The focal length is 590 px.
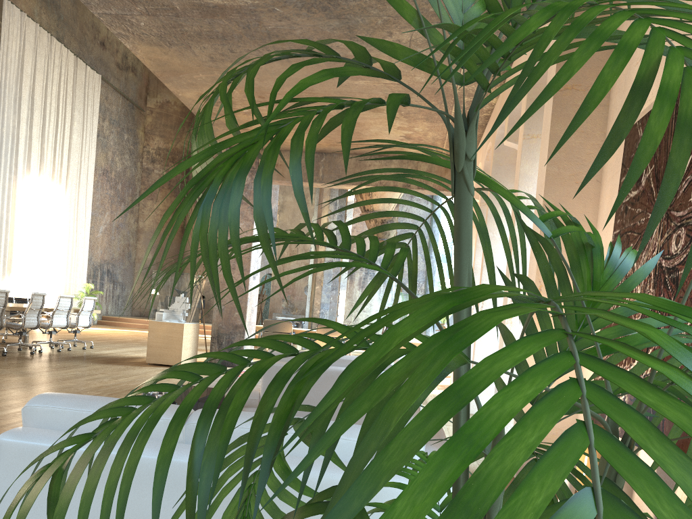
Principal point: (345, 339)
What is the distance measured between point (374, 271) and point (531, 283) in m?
23.0

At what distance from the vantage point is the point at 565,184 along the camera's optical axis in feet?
13.6

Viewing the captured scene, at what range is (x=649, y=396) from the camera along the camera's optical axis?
305 millimetres

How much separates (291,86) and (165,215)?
290 inches

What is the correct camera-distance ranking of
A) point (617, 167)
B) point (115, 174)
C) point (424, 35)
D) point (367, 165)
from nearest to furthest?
point (424, 35)
point (617, 167)
point (367, 165)
point (115, 174)

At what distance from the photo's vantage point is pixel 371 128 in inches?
343

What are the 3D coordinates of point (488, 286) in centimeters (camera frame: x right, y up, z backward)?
(10, 4, -41)

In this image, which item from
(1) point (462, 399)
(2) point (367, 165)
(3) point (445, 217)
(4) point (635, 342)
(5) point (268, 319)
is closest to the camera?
(1) point (462, 399)

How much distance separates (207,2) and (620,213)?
4.27 meters

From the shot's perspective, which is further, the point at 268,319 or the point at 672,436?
the point at 268,319

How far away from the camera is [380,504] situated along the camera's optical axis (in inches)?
41.3

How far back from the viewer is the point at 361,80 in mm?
7003

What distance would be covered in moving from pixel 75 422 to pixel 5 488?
26 centimetres

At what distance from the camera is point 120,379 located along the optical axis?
7669 mm

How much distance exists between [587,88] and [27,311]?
350 inches

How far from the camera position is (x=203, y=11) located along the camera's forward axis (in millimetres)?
5690

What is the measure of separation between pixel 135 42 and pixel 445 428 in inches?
211

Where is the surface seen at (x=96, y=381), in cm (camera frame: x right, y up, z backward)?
(-307, -51, -730)

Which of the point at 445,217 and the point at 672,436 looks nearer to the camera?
the point at 672,436

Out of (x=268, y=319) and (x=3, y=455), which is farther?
(x=268, y=319)

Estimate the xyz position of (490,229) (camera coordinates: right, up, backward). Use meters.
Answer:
(1.76, 1.34, -7.23)

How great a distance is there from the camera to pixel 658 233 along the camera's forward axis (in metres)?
2.92

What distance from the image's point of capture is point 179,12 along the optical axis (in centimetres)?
576
